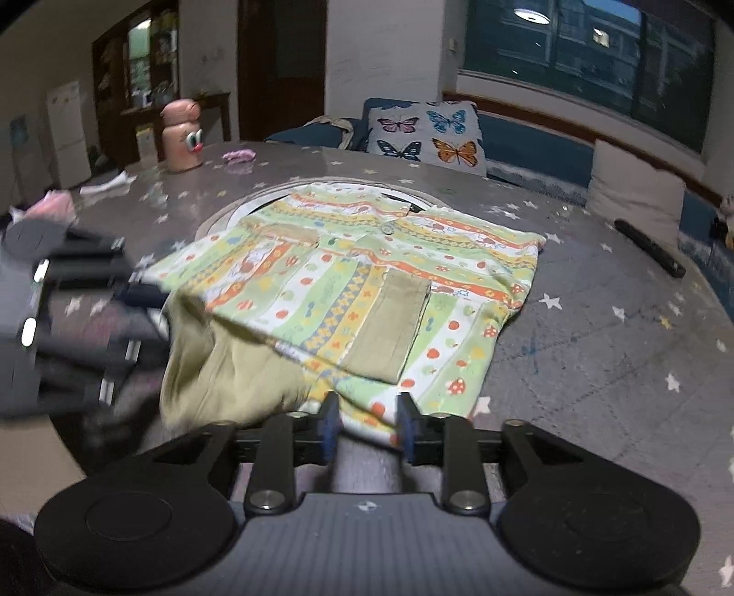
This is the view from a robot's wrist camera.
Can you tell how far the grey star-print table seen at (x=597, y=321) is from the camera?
About 0.267 meters.
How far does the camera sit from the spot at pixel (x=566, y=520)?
It's 0.043 meters away.
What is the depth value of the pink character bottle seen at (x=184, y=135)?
Roughly 0.534 meters.
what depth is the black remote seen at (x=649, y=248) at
Close to 0.405 meters.
